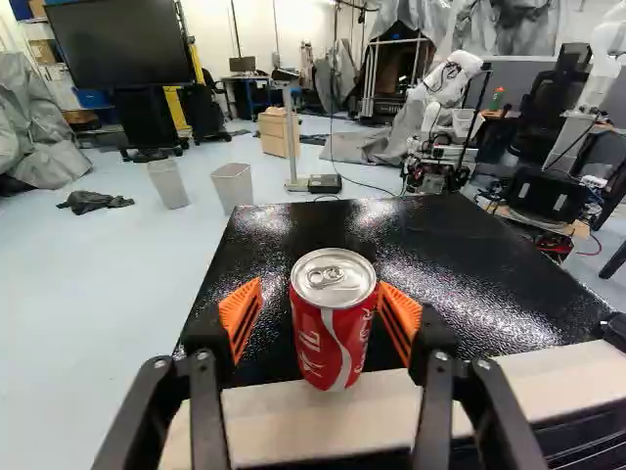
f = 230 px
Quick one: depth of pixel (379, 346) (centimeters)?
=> 23.5 centimeters
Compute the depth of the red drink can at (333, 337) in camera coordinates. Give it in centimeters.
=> 14.8 centimeters
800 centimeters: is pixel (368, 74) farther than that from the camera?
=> No
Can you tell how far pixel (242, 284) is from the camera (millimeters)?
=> 306 millimeters
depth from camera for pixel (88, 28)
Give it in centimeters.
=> 253.2 centimeters
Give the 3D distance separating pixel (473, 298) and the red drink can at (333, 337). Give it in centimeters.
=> 20.4 centimeters
